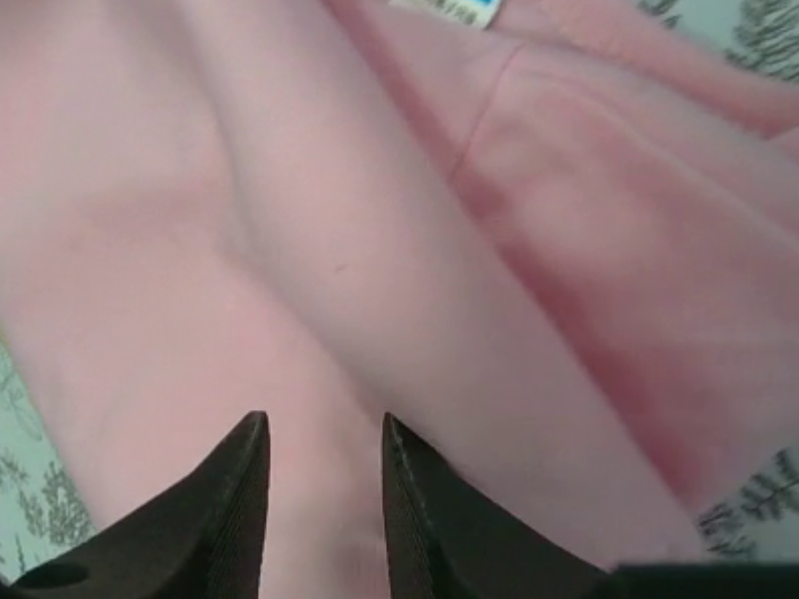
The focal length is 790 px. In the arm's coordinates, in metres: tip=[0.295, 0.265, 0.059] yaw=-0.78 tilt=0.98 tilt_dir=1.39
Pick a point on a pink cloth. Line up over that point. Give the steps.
Pink cloth: at (613, 259)
Spot straight below the gripper: (452, 391)
Gap right in the image ≈ 0.040 m
Gap up in the image ≈ 0.032 m
Image right, in the arm's axes = (cos(yaw), sin(yaw)) = (cos(-0.78), sin(-0.78)) = (0.711, -0.703)
Image up, in the arm's axes = (-sin(yaw), cos(yaw)) = (0.703, 0.711)
Move = gap right * image right + gap up * image up = 0.040 * (0.711, -0.703) + 0.032 * (0.703, 0.711) = (0.051, -0.005) m
Goal = tip + move = (0.295, 0.265) + (0.051, -0.005) = (0.346, 0.260) m
Length of the move = sqrt(0.051^2 + (-0.005)^2) = 0.051 m
Lined up already (within 0.02 m)? 0.051 >= 0.02, so no
